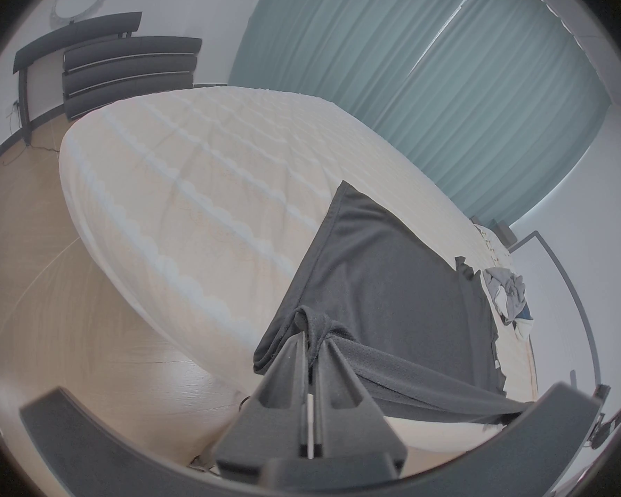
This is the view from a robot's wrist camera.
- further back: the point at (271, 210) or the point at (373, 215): The point at (373, 215)
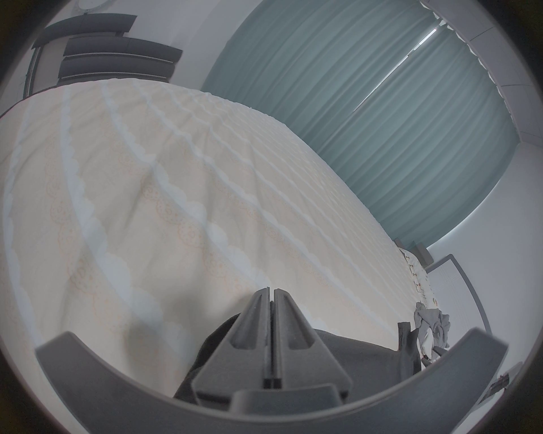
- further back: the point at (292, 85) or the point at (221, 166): The point at (292, 85)
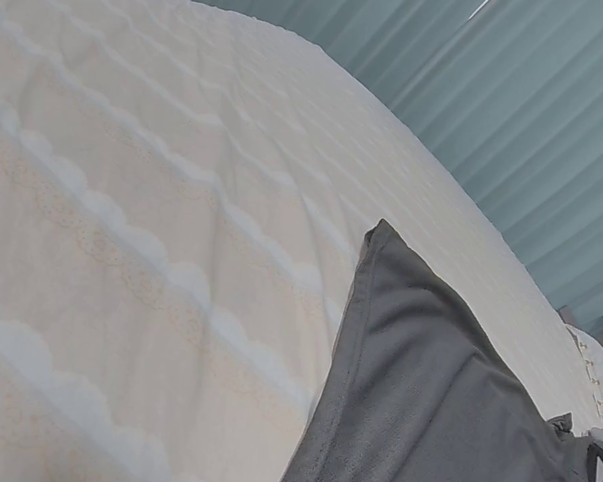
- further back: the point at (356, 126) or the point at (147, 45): The point at (356, 126)
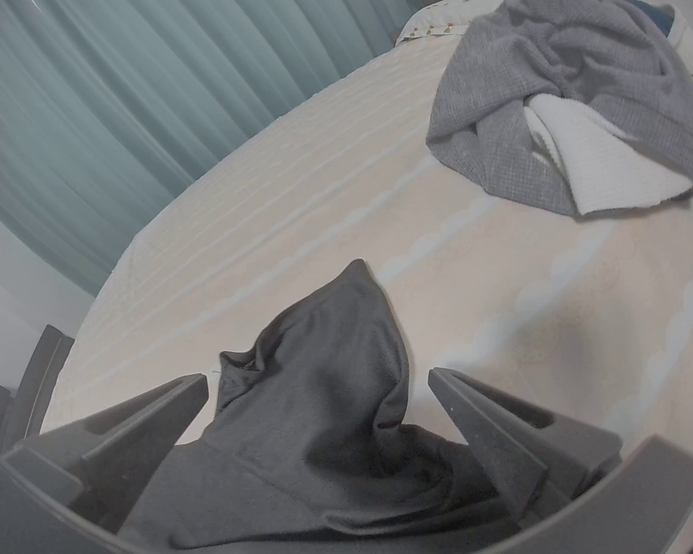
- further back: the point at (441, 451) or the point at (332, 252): The point at (332, 252)
